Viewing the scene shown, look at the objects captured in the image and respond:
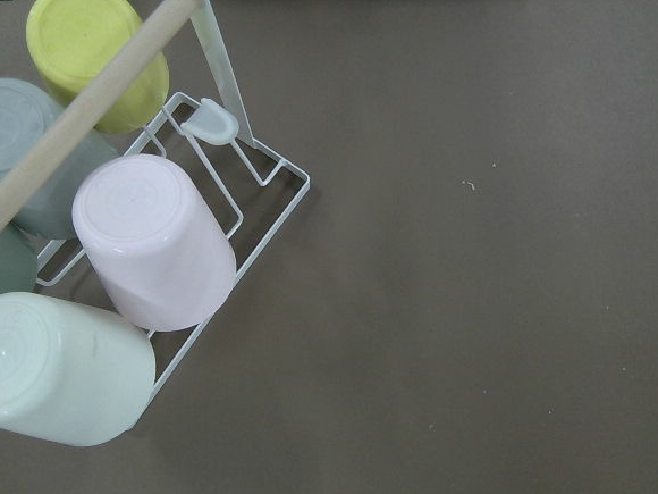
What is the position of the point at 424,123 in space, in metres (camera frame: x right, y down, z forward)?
(0.078, -0.101, 0.433)

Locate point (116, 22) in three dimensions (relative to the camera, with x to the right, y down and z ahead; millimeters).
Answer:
(-110, -116, 274)

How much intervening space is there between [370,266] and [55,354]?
0.232m

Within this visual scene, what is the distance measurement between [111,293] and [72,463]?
0.165 meters

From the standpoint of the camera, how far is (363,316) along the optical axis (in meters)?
0.391

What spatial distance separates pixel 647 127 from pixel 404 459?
331 millimetres

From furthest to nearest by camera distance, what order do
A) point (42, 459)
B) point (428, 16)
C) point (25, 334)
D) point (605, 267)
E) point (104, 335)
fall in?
1. point (428, 16)
2. point (605, 267)
3. point (42, 459)
4. point (104, 335)
5. point (25, 334)

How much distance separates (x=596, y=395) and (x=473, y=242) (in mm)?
140

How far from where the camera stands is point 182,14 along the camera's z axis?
10.26 inches

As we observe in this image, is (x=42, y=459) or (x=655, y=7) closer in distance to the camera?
(x=42, y=459)

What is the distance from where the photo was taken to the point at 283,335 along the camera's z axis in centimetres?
38.6

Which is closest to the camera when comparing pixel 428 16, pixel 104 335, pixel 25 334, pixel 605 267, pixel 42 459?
pixel 25 334

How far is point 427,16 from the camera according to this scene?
45.9 centimetres

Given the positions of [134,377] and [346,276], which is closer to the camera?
[134,377]

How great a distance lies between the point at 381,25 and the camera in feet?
1.496

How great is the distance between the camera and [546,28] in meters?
0.458

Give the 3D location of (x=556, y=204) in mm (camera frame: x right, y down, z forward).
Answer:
(179, -33, 416)

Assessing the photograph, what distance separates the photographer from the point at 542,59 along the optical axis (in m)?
0.450

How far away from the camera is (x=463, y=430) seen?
37.1 cm

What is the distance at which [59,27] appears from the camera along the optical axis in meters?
0.267

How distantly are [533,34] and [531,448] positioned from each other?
337mm

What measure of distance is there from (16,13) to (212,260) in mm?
337
